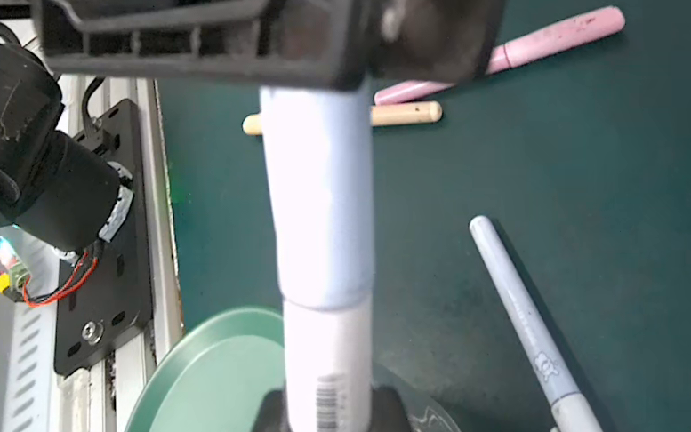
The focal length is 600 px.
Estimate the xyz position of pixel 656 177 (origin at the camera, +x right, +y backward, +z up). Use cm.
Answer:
(13.3, -26.2, 1.7)

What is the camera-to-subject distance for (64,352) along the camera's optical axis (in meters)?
0.39

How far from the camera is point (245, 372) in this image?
0.19 meters

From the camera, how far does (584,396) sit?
0.810 ft

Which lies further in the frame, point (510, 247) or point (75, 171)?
point (75, 171)

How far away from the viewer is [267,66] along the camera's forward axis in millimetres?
66

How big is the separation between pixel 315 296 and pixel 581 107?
24.9 centimetres

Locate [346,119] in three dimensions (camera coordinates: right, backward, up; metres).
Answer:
(0.000, -0.074, 0.012)

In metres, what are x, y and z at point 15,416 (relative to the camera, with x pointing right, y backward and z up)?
(-0.204, -0.400, -0.112)

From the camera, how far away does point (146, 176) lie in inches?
17.25

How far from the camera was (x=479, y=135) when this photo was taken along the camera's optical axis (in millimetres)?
314

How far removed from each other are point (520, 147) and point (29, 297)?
1.100 ft

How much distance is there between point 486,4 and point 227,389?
15.5 cm

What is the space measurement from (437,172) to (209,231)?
15.1cm

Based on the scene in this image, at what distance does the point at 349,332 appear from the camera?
0.279 feet

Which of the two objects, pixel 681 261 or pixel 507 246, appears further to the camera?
pixel 507 246

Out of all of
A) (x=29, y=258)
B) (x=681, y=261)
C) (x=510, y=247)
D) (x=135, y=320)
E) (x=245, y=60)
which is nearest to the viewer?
(x=245, y=60)

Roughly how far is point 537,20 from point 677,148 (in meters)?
0.10

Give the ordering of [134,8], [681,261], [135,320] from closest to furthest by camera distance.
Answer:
[134,8], [681,261], [135,320]

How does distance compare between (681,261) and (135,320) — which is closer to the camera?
(681,261)

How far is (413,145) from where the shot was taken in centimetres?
33.2

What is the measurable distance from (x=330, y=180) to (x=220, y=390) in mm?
132

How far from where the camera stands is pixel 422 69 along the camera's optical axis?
7.0 cm
